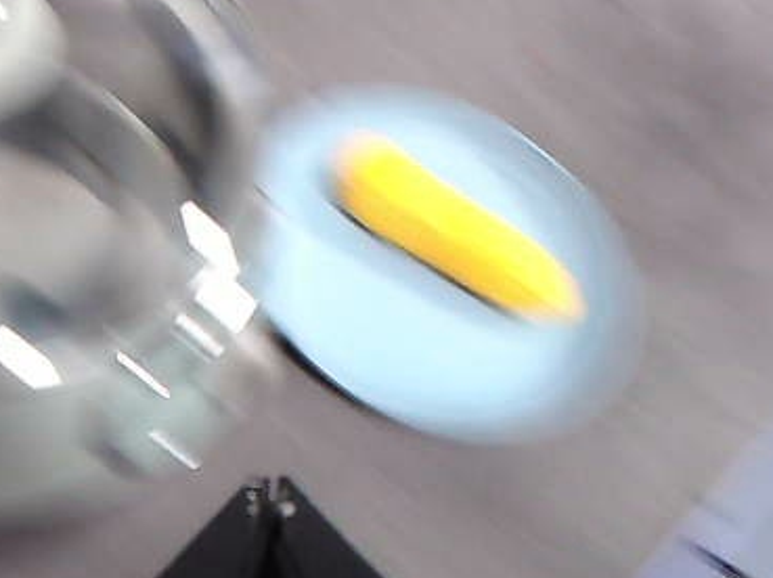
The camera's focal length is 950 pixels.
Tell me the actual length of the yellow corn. 15.2 cm
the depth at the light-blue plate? 49.0 cm
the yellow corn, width 4.1 cm
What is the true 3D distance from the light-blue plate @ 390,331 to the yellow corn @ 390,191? 7.5 cm
